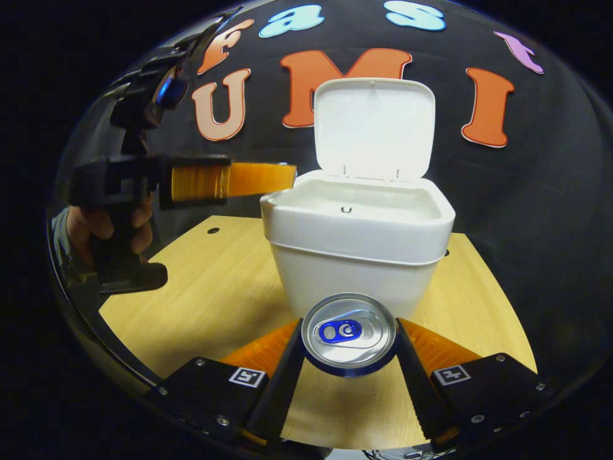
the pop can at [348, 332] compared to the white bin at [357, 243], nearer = pop can
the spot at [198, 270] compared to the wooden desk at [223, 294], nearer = wooden desk at [223, 294]
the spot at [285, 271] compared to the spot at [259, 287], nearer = spot at [285, 271]
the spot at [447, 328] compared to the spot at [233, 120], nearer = spot at [447, 328]
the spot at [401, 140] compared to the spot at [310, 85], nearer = spot at [401, 140]
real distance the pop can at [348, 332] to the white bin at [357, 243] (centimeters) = 9.1
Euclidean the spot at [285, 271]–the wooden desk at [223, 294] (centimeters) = 32.5
